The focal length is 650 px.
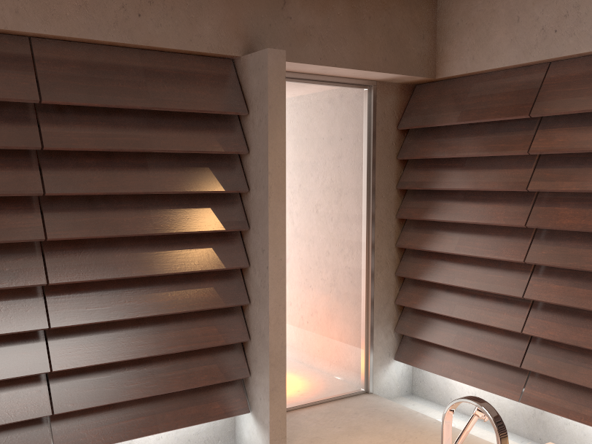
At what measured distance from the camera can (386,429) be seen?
11.8 feet

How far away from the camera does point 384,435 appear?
3.50m

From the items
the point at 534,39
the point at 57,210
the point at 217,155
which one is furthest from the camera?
the point at 534,39

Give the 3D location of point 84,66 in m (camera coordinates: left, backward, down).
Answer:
(0.92, -2.83, -0.68)

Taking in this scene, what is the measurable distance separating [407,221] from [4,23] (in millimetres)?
2640

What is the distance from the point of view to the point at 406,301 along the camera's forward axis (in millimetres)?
4181

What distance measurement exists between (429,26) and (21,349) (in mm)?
2891

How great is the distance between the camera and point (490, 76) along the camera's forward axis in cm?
374

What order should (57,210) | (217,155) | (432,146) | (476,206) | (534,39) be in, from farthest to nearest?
(432,146)
(476,206)
(534,39)
(217,155)
(57,210)

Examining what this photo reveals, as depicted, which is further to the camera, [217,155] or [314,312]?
[314,312]

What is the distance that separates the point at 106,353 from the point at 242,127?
1279 millimetres

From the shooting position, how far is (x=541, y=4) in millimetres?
3384

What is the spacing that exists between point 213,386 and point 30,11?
1925 millimetres

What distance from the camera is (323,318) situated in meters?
3.98

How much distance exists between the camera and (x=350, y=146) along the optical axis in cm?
402

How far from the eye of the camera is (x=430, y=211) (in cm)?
399

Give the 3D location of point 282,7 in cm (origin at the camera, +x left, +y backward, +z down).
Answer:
(7, -336, -110)

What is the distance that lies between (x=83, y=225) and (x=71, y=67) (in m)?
0.68

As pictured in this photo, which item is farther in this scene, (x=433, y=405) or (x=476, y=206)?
(x=433, y=405)

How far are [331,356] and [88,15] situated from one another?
94.5 inches

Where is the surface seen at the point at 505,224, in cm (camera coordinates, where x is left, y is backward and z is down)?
(-113, -351, 2)

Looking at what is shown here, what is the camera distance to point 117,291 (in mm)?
2929

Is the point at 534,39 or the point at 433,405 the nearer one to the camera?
the point at 534,39
